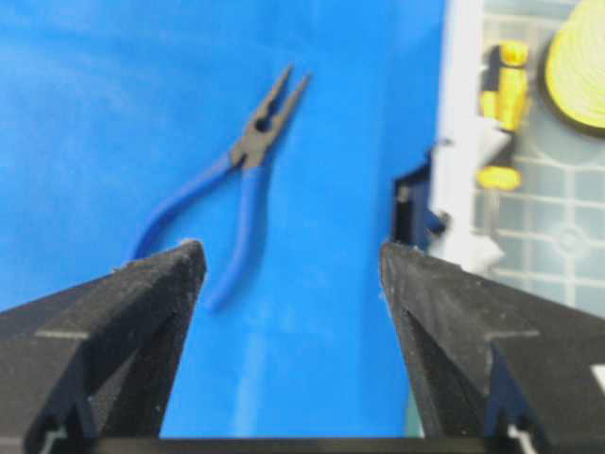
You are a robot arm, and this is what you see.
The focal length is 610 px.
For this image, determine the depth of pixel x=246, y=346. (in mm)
333 mm

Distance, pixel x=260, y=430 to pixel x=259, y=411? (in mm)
10 mm

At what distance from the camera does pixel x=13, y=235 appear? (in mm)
360 mm

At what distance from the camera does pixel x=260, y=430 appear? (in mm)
322 mm

